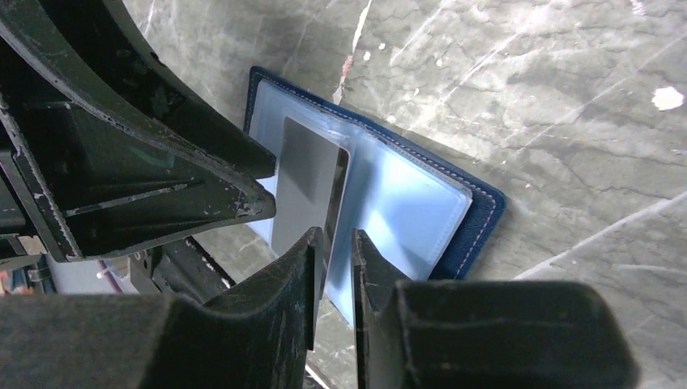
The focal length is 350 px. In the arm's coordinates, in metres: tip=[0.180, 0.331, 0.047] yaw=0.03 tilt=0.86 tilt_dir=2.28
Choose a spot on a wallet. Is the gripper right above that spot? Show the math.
Wallet: pixel (359, 180)
Going straight down, the gripper lands at: (375, 218)
Gap right in the image ≈ -0.011 m
Gap up in the image ≈ 0.018 m
Image right, in the arm's axes = (cos(yaw), sin(yaw)) = (cos(0.03), sin(0.03)) = (1.000, 0.030)
Image up, in the arm's axes = (-sin(yaw), cos(yaw)) = (-0.030, 1.000)
Move = gap right * image right + gap up * image up = -0.011 * (1.000, 0.030) + 0.018 * (-0.030, 1.000) = (-0.012, 0.018) m
Target = tip + move = (0.180, 0.331) + (-0.012, 0.018) = (0.168, 0.349) m
Length of the move = sqrt((-0.012)^2 + 0.018^2) = 0.022 m
Lined up (within 0.02 m)? 0.022 >= 0.02, so no
